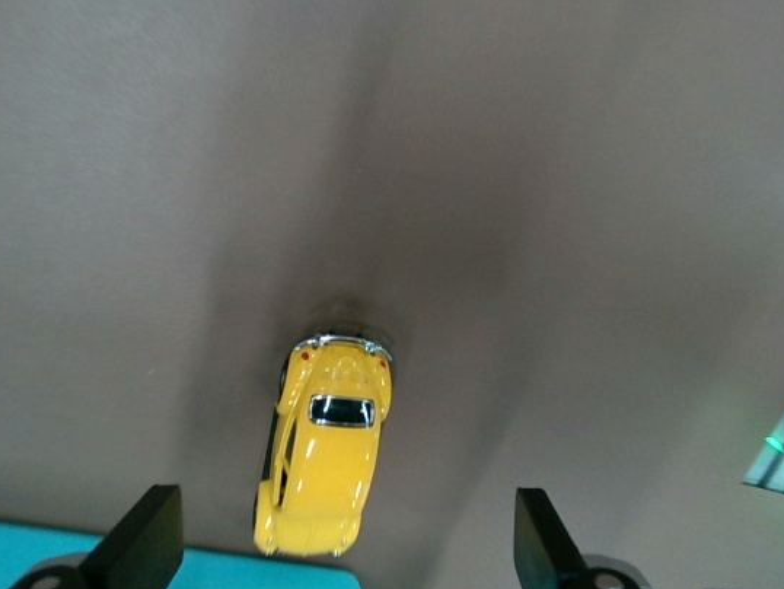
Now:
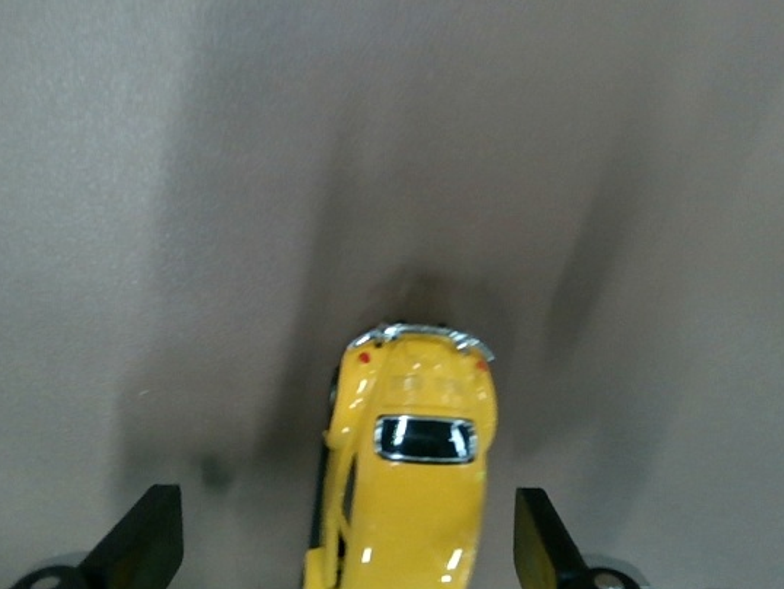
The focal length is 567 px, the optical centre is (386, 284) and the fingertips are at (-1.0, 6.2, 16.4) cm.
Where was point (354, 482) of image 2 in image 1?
[294, 437]
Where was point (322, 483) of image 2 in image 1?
[273, 436]
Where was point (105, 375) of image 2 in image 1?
[125, 359]
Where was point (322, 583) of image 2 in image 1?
[270, 502]
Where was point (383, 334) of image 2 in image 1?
[319, 340]
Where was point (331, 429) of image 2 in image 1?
[281, 401]
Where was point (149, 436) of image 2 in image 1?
[154, 401]
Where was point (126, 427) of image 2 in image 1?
[138, 394]
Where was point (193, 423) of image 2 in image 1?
[185, 392]
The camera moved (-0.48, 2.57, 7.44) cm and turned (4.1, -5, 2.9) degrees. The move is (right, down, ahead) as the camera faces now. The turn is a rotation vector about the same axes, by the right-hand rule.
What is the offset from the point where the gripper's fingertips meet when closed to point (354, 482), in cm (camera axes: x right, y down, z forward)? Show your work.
In image 1: (294, 437)
Lens distortion: small
Corrected for the turn = (294, 437) rotated by (-4.1, 5, -2.9) degrees = (352, 483)
Parallax in x = 352 - 354 = -2 px, too small to triangulate
Depth by eye: about 13.9 cm
Right of the camera = (x - centre x) * depth / focal length = (354 - 386) * 13.9 / 567 = -0.8 cm
Down from the camera = (y - centre y) * depth / focal length = (482 - 284) * 13.9 / 567 = 4.9 cm
Offset = (right, down, depth) - fingertips = (-0.8, 4.9, 13.9) - (-1.0, 6.2, 16.4) = (0.2, -1.3, -2.5) cm
Between the fingers? maybe
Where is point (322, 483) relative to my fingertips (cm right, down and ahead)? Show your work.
In image 1: (273, 436)
Lens distortion: small
Corrected for the turn = (273, 436) rotated by (-4.1, 5, -2.9) degrees = (331, 482)
Parallax in x = 331 - 322 = 9 px, too small to triangulate
Depth by eye: about 17.1 cm
Right of the camera = (x - centre x) * depth / focal length = (322 - 386) * 17.1 / 567 = -1.9 cm
Down from the camera = (y - centre y) * depth / focal length = (483 - 284) * 17.1 / 567 = 6.0 cm
Offset = (right, down, depth) - fingertips = (-1.9, 6.0, 17.1) - (-1.0, 6.2, 16.4) = (-0.9, -0.2, 0.7) cm
Between the fingers? maybe
